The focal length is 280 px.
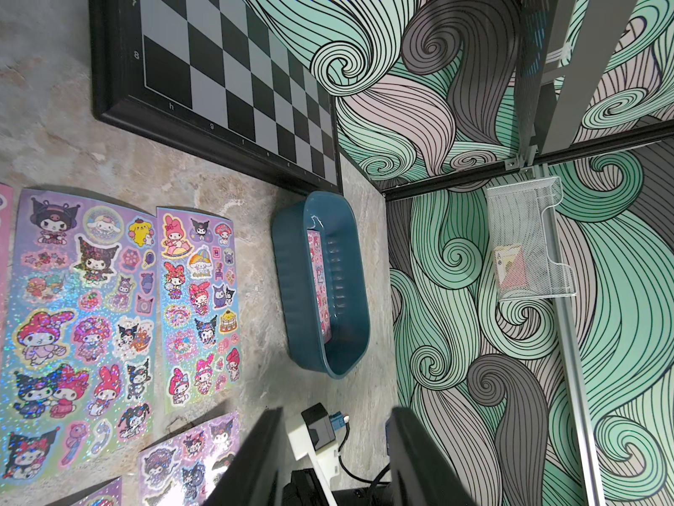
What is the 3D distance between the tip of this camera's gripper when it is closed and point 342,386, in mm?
460

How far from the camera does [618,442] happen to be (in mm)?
614

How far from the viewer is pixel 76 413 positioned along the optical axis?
19.0 cm

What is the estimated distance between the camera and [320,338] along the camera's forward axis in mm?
359

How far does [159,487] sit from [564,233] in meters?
0.903

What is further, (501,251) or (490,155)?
(490,155)

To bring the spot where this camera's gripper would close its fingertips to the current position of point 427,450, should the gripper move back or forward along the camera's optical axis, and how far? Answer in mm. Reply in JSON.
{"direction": "back", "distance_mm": 23}

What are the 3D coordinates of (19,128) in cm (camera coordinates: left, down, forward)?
(20.8, -7.6, 18.8)

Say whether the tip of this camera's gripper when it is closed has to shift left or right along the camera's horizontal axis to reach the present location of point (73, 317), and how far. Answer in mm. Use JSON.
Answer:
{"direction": "left", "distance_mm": 183}

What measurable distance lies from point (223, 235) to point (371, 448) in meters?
0.530

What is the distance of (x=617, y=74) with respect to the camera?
51.2 centimetres

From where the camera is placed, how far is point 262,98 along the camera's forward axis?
0.349 metres

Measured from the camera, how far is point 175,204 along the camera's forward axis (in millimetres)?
278

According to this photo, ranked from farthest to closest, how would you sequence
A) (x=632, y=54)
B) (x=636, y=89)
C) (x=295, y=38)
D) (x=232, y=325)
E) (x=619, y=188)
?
(x=619, y=188) → (x=636, y=89) → (x=632, y=54) → (x=295, y=38) → (x=232, y=325)

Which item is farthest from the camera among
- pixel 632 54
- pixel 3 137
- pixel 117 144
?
pixel 632 54

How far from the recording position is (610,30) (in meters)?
0.256

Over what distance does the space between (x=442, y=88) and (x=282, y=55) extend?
31.4 cm

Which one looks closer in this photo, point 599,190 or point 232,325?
point 232,325

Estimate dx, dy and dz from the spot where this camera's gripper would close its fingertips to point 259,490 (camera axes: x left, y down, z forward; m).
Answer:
(0.019, 0.002, -0.026)

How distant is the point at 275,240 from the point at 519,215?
63.3 centimetres

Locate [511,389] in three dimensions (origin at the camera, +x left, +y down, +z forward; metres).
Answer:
(-0.449, 0.330, 0.723)

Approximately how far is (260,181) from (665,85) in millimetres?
770

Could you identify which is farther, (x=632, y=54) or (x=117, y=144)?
(x=632, y=54)

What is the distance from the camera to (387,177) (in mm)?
864

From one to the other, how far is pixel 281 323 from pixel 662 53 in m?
0.741

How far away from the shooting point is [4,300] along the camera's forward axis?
0.172 meters

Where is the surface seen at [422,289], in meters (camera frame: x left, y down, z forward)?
(-0.260, 0.104, 0.859)
